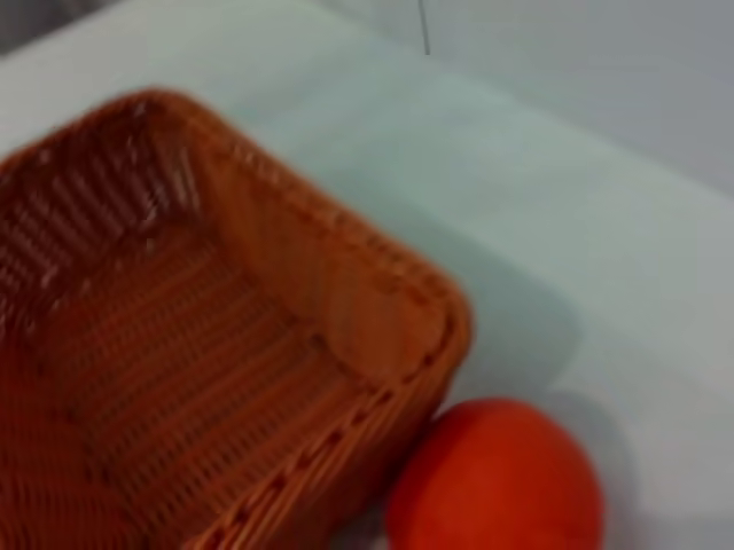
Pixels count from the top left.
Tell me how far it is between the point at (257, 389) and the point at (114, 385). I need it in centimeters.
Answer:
9.8
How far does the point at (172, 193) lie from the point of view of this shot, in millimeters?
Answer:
519
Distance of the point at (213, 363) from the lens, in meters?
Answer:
0.458
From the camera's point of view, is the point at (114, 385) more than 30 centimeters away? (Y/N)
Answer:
Y
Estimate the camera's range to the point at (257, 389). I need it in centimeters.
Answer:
44.0
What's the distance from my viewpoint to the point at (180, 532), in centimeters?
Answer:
39.0
